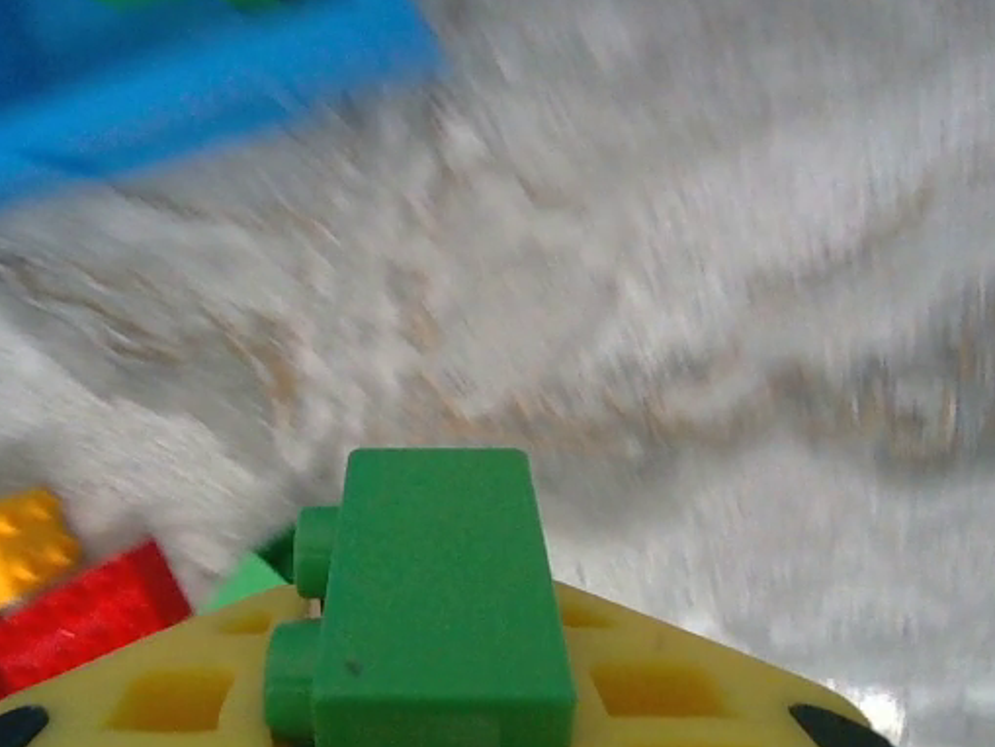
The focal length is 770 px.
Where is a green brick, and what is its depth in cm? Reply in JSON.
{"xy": [431, 687], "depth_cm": 5.8}
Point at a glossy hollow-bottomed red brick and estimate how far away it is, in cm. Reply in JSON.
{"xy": [122, 599], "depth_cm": 24.3}
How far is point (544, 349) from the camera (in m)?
0.226
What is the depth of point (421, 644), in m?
0.062
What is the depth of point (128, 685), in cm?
6.9
